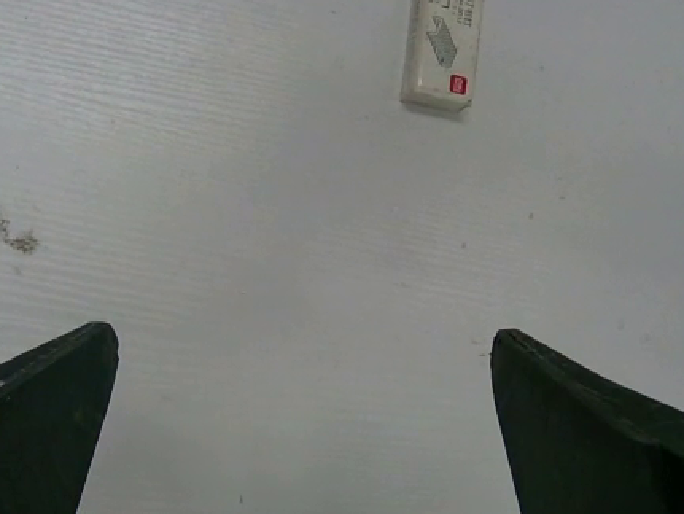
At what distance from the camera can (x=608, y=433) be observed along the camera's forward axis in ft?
0.292

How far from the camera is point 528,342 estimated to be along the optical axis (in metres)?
0.130

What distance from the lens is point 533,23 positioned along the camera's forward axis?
12.35 inches

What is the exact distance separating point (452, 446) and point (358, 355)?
66 millimetres

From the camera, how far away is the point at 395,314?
29.2 centimetres

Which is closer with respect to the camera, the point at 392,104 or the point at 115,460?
the point at 115,460

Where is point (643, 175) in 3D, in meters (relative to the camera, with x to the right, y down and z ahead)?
(0.158, -0.043, 0.330)

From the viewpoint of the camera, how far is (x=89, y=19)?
25.8 centimetres

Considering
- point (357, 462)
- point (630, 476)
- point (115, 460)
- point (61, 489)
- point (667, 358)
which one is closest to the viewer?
point (630, 476)

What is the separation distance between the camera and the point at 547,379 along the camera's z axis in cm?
11.2

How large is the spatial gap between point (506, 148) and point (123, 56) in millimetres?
183

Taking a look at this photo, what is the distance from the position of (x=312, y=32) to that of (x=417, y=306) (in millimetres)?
135

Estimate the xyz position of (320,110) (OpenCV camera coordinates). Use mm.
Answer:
(-10, -66, 284)

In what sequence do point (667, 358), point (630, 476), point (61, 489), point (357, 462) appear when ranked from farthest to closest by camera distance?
point (667, 358) > point (357, 462) > point (61, 489) > point (630, 476)

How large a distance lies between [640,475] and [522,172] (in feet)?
0.808

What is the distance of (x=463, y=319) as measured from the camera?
301 millimetres

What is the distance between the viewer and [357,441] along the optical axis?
0.940 ft

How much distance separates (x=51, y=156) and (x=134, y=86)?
4.5 cm

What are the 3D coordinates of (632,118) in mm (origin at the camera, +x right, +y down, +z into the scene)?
(152, -72, 329)

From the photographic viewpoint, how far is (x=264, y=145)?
0.908 feet

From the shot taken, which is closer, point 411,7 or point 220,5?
point 220,5

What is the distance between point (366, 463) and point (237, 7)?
21.5cm

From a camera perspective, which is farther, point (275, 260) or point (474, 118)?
point (474, 118)
